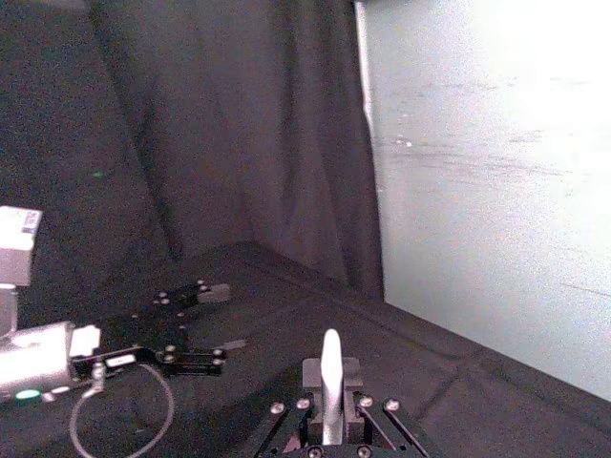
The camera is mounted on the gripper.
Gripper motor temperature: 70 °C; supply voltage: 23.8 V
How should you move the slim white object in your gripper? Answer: Keep a gentle, steady grip and move slowly.
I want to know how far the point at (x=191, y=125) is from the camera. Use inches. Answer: 29.7 inches.
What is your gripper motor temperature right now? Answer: 70 °C
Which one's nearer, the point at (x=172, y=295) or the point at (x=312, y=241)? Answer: The point at (x=172, y=295).
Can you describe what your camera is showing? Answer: I see a dark cloth-covered surface with black drapes behind it, a pale scuffed panel on the right, another robot arm with a gripper on the left, and a slim white object at my own gripper.
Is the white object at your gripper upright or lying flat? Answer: Upright
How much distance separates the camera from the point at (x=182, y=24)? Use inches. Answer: 27.2 inches.
